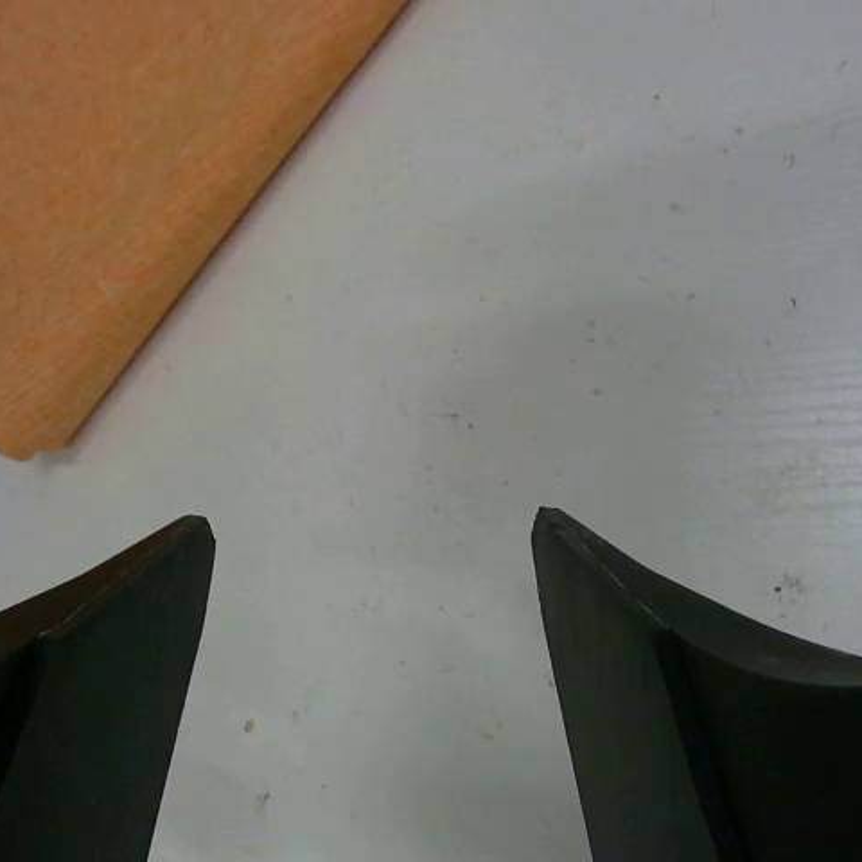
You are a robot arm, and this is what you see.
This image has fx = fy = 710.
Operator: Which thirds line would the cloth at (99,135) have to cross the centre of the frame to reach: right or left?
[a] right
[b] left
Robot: [a]
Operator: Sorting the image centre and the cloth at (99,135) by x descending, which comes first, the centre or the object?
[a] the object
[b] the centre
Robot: [b]
